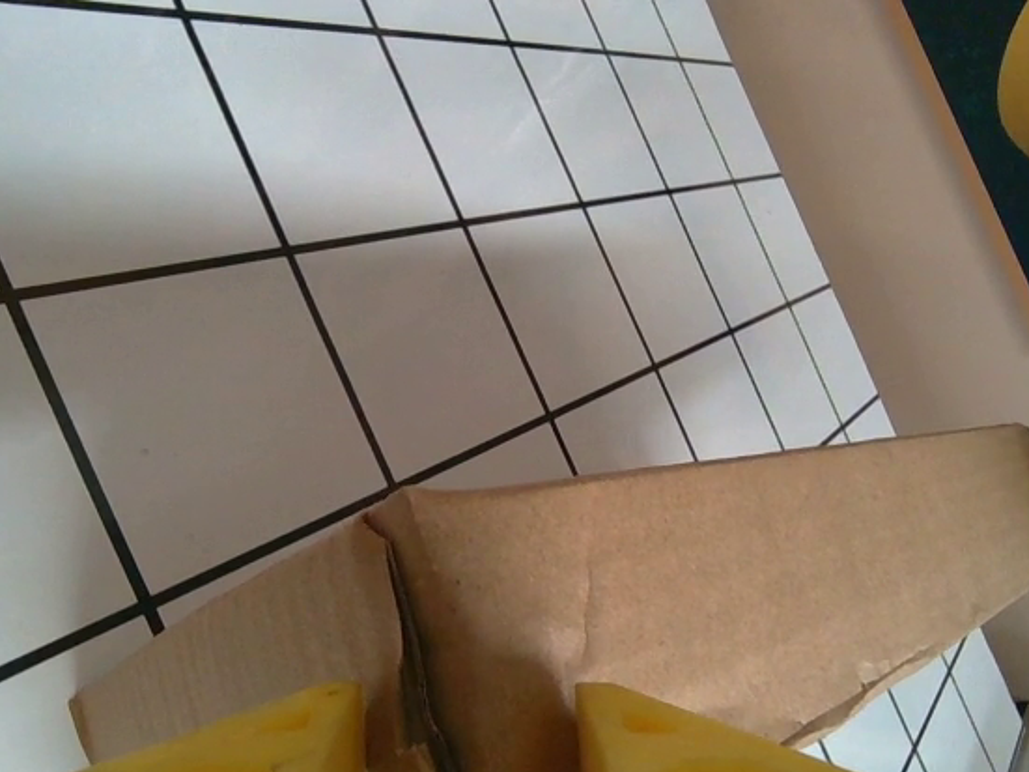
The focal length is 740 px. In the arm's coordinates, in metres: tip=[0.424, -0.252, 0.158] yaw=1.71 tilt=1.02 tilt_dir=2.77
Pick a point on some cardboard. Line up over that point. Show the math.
Cardboard: pixel (761, 593)
Where the gripper would land: (463, 722)
Offset right in the picture ≈ 0.057 m
Offset up in the picture ≈ 0.021 m
Picture right, in the arm's axes = (cos(yaw), sin(yaw)) = (cos(1.71), sin(1.71)) = (-0.139, 0.990)
Picture up, in the arm's axes = (-sin(yaw), cos(yaw)) = (-0.990, -0.139)
Move = offset right · picture right + offset up · picture up = 0.057 · (-0.139, 0.990) + 0.021 · (-0.990, -0.139) = (-0.029, 0.054) m
Target = tip + move = (0.424, -0.252) + (-0.029, 0.054) = (0.395, -0.198) m
Distance to move = √((-0.029)² + 0.054²) = 0.061 m
Lined up already (within 0.02 m)? 0.061 ≥ 0.02, so no
